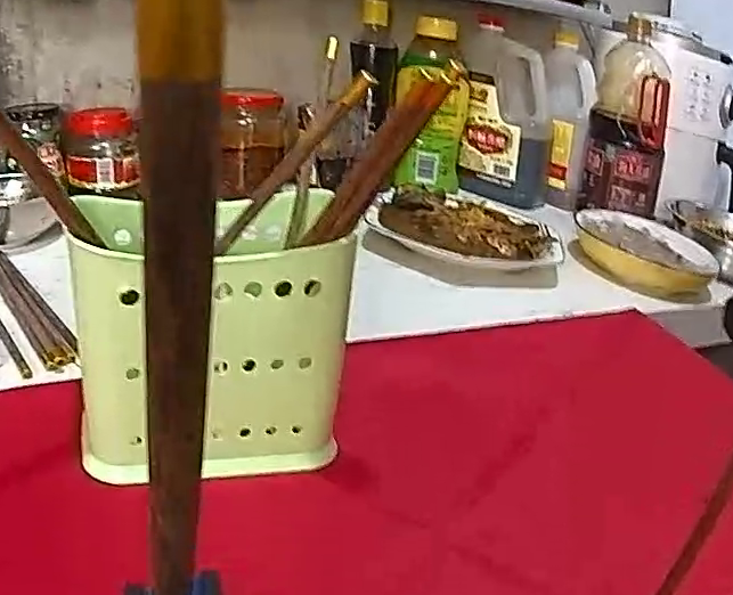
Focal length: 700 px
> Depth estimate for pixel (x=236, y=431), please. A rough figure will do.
Estimated at 36cm.
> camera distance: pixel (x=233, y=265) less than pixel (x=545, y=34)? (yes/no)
yes
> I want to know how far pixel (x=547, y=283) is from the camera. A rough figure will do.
Its depth is about 71cm.
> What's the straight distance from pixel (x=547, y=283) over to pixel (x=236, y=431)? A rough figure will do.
About 45cm apart.
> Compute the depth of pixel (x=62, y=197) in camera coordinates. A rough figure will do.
I'd say 28cm.
